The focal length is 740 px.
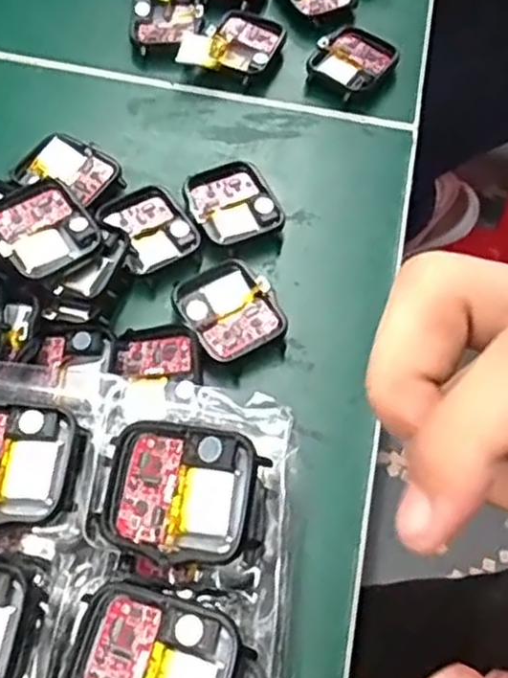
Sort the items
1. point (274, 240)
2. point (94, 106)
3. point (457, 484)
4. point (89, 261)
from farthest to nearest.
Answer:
point (94, 106) > point (274, 240) > point (89, 261) > point (457, 484)

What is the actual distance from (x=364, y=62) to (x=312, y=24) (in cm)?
4.0

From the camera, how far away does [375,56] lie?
381 millimetres

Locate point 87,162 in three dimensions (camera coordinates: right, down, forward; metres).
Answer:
(-0.077, -0.082, 0.336)

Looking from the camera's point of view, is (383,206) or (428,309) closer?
(428,309)

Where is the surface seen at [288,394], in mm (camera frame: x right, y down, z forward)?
(14, 21, 296)

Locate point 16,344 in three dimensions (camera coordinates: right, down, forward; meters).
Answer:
(-0.090, 0.002, 0.276)

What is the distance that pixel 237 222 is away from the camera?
0.33 meters

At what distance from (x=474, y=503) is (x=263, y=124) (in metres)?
0.27

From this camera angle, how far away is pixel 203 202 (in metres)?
0.33

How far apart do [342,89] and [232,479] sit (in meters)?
0.23

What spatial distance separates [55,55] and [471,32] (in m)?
0.51

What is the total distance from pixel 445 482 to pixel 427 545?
0.50 inches

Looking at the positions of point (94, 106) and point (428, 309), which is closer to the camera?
point (428, 309)

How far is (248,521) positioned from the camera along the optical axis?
0.694ft

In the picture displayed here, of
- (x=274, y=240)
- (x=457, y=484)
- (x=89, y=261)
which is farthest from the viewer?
(x=274, y=240)

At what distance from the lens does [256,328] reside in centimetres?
30.1

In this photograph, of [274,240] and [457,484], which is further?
[274,240]

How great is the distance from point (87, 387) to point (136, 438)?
0.214ft

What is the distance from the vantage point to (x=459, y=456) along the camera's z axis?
136 mm

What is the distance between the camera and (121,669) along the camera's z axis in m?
0.20

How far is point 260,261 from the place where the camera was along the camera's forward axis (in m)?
0.32

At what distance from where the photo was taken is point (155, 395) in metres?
0.28
